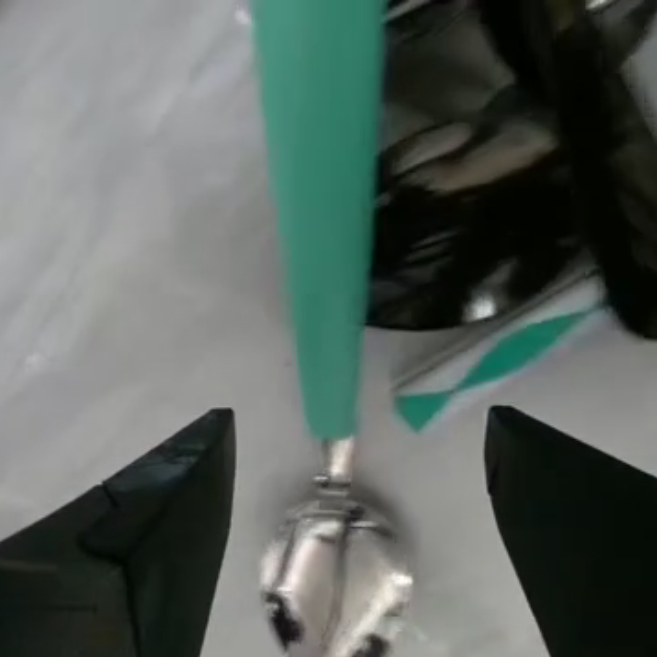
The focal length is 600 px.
Sideways and up-down adjustment to point the claw at the teal-handled spoon located at column 320, row 276, in m?
Answer: Slide 0.006 m to the left and 0.029 m up.
How far away along the pointing direction is the teal-handled spoon located at column 320, row 276 from the gripper fingertips, in m?
Answer: Roughly 0.005 m.
